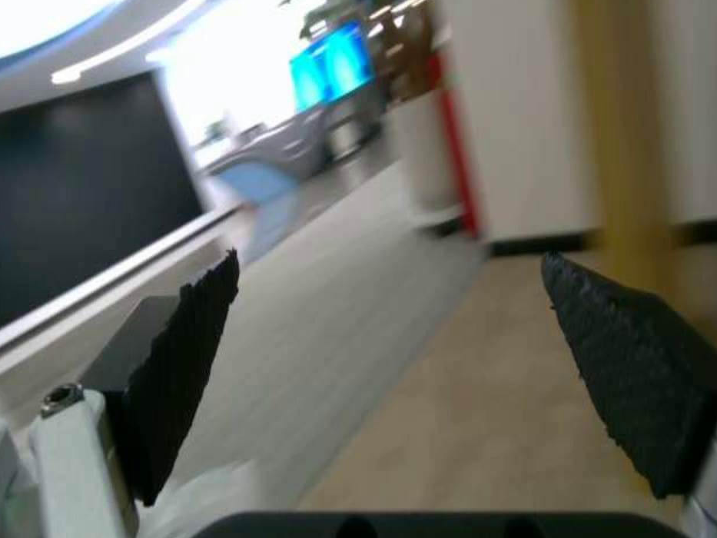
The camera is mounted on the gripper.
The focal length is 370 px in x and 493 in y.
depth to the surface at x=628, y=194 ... 42cm.
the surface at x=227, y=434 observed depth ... 117cm.
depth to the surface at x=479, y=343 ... 99cm.
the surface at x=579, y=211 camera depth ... 110cm.
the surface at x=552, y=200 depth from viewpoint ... 114cm.
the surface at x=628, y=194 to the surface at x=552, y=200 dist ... 78cm.
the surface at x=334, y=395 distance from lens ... 109cm.
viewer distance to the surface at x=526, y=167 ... 116cm.
